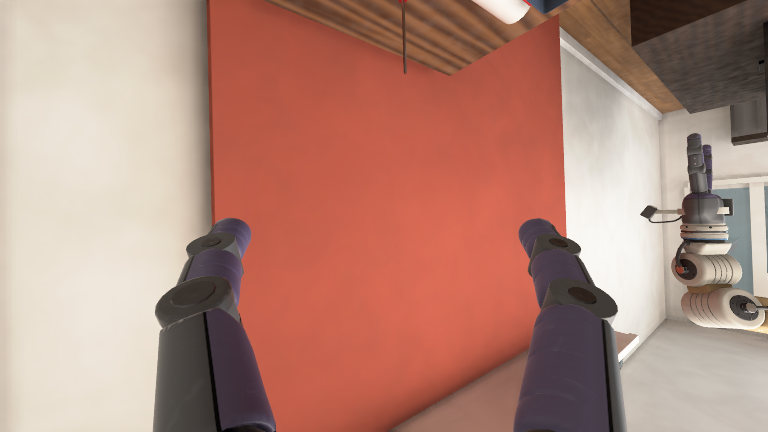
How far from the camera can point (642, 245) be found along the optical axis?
320.8 cm

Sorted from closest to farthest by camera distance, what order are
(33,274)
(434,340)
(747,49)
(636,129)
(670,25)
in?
(33,274), (434,340), (670,25), (747,49), (636,129)

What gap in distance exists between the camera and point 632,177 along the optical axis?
3039mm

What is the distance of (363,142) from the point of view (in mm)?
892

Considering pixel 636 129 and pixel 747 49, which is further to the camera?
pixel 636 129

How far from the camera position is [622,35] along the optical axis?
2.077 m

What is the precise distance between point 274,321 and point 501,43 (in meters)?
1.065

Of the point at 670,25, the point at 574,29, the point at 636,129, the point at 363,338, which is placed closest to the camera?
the point at 363,338

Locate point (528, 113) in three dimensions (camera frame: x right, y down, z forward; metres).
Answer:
(0.802, -0.569, 1.512)

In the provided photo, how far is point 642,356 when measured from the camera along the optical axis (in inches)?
111.05

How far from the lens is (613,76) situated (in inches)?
103.08

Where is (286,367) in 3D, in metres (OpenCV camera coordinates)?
(-0.263, 0.409, 0.735)

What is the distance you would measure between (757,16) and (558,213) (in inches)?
45.88

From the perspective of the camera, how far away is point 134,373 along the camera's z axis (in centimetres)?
65.0

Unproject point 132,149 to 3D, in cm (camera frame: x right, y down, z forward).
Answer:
(-60.7, -16.0, 65.7)

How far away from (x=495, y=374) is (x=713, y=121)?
15.255 feet

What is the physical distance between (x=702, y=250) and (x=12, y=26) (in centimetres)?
142.4

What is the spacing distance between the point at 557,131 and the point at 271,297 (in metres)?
1.866

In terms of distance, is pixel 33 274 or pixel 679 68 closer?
pixel 33 274

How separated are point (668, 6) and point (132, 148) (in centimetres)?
225.7

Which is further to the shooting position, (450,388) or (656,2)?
(656,2)

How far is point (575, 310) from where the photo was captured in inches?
2.98

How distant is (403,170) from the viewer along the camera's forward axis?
98.6 cm
